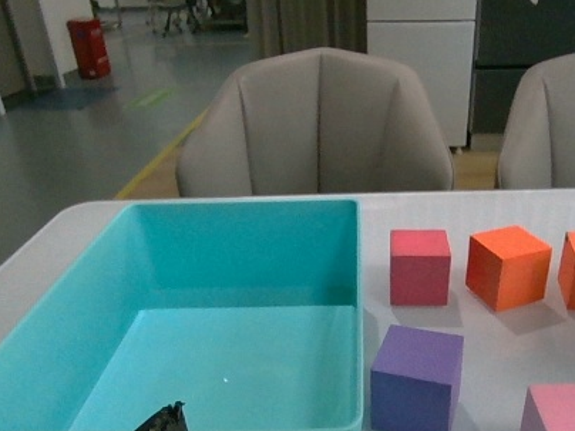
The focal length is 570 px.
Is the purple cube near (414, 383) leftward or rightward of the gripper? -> right
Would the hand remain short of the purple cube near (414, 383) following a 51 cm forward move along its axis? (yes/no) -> no
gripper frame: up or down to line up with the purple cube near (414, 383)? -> down
